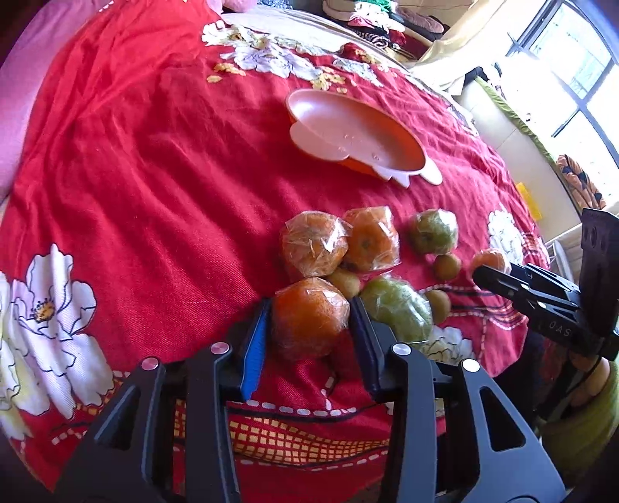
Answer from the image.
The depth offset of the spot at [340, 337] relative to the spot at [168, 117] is -0.05 meters.
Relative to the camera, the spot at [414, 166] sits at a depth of 0.22 meters.
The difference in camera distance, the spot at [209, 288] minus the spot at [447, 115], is -0.32 meters.
